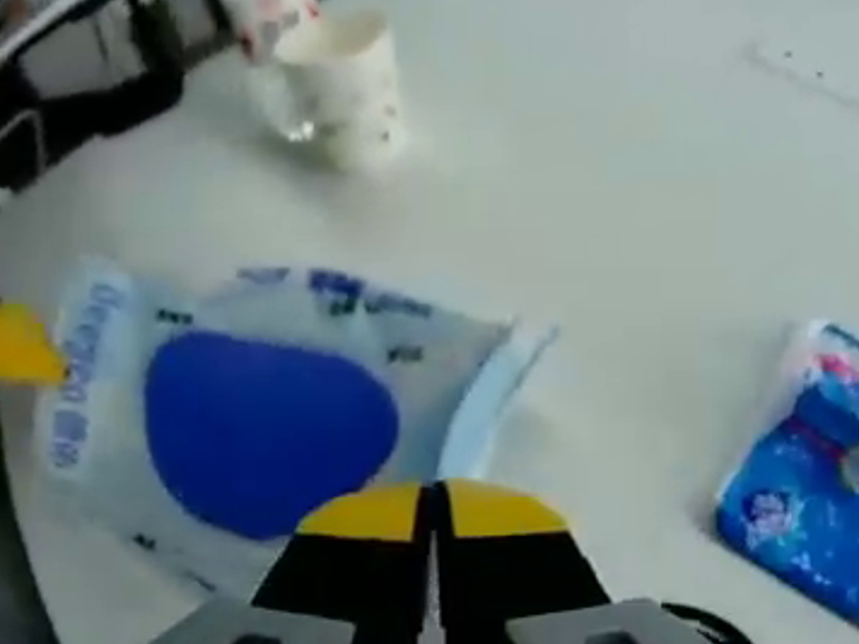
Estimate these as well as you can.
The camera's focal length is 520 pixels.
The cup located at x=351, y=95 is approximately 0.058 m in width.
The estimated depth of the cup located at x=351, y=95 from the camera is 0.261 m.
